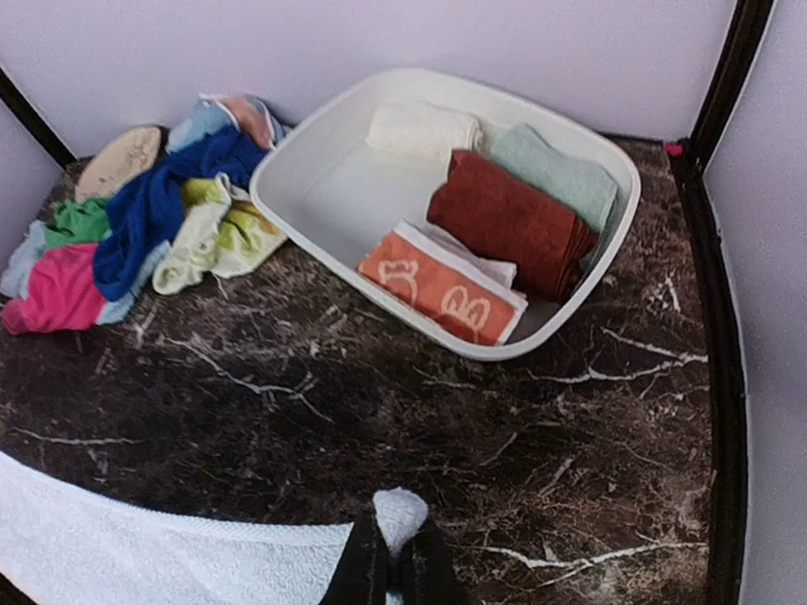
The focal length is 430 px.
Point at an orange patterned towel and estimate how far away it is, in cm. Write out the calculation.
Position in the image: (410, 265)
Opposite edges: (380, 245), (511, 330)
Size in pixels = √((511 - 380)² + (330 - 245)²) = 156 px
Real size ≈ 13.0 cm
Depth = focal length × real size / size in pixels = 430 × 13.0 / 156 = 35.8 cm
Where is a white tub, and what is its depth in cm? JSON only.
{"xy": [337, 194], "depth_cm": 49.6}
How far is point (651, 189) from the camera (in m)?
0.44
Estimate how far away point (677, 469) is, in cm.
30.0
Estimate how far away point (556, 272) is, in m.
0.35
